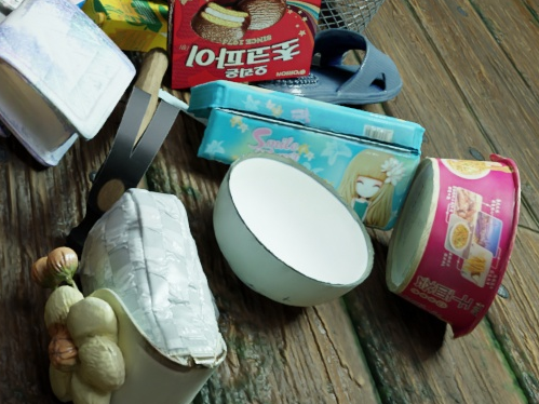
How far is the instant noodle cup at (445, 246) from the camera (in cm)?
96.7
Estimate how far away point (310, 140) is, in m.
0.954
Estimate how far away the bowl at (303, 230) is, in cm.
89.7
